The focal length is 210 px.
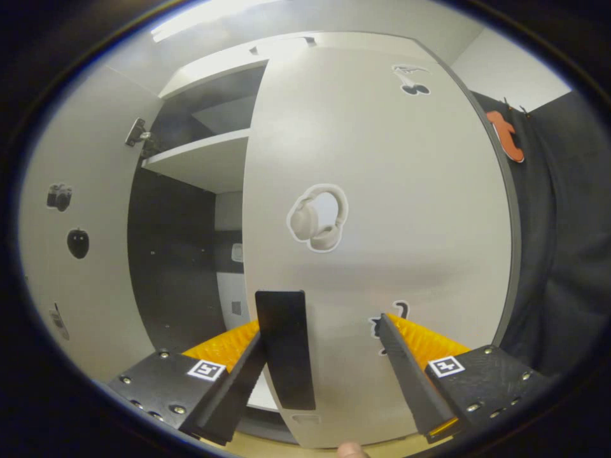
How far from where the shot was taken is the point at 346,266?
14.8 centimetres

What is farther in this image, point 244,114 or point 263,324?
point 244,114

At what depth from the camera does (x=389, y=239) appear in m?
0.145

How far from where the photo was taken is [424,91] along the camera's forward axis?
151mm

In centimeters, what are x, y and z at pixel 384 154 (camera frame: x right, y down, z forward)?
(6.5, -7.1, 15.1)

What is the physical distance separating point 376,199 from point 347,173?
0.033 m

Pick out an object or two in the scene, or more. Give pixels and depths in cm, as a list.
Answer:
- cabinet (196, 162): 29.6 cm

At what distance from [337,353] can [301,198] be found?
0.151 metres

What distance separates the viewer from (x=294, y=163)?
161 millimetres

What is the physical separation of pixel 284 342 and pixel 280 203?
0.383 ft

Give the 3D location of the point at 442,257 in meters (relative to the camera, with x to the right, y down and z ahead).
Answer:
(0.111, 0.026, 0.137)

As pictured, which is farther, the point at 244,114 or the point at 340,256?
the point at 244,114

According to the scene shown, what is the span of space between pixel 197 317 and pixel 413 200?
0.491m

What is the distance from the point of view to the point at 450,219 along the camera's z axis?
13.9 cm

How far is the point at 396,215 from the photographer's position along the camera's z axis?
0.479ft

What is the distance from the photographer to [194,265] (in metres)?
0.418

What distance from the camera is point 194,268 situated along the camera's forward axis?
1.369 feet

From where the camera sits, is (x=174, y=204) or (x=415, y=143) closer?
(x=415, y=143)
